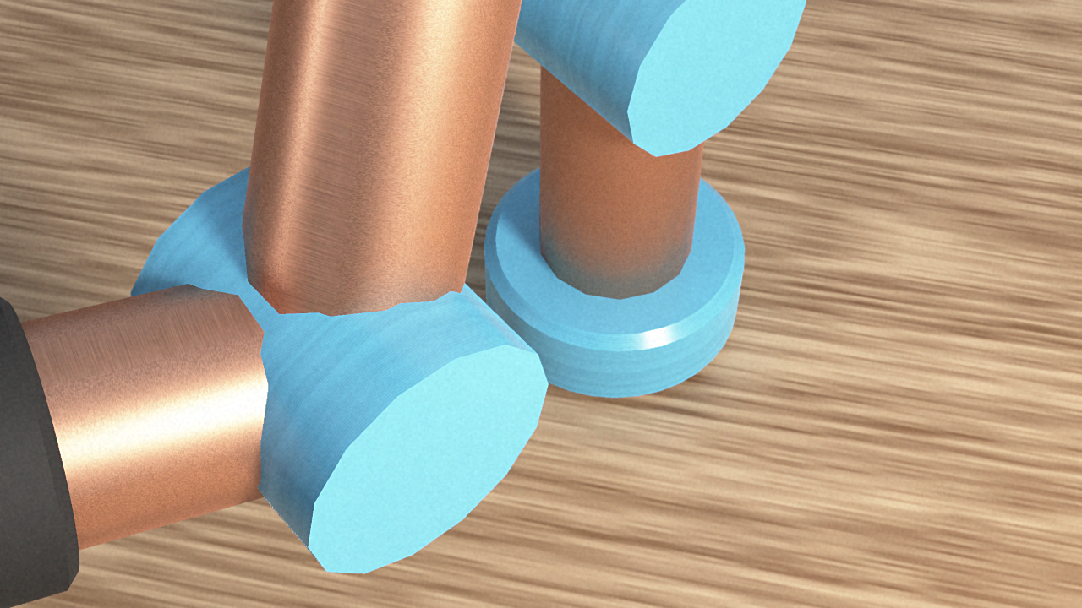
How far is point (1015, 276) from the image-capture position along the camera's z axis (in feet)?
2.02

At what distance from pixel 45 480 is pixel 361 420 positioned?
0.07 m

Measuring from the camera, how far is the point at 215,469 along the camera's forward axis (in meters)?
0.37

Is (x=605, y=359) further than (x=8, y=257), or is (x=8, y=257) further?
(x=8, y=257)

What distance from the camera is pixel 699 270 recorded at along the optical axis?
57.2 cm

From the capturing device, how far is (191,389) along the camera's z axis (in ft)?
1.19

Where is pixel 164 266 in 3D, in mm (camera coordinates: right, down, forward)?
(-86, -9, 387)

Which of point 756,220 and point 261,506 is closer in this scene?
point 261,506

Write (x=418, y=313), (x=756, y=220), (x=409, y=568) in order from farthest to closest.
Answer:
(x=756, y=220), (x=409, y=568), (x=418, y=313)

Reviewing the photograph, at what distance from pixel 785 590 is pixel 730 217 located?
0.434 feet

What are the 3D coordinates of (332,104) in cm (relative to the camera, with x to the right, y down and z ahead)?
(-4.3, -4.1, 34.9)

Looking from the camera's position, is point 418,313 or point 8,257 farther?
point 8,257

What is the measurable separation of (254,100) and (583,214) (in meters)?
0.19

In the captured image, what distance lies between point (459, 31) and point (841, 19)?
385mm

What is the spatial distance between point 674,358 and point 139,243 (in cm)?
20.5

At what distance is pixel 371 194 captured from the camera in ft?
1.17

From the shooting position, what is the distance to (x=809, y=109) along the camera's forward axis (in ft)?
2.19

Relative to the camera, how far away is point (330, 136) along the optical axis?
352mm

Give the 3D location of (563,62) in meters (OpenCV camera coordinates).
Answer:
(0.006, -0.068, 0.474)

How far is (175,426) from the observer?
0.36m

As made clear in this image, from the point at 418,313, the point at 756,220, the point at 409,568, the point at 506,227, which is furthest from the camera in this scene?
the point at 756,220

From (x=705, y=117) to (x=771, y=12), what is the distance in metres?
0.04

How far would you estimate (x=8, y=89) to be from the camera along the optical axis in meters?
0.67
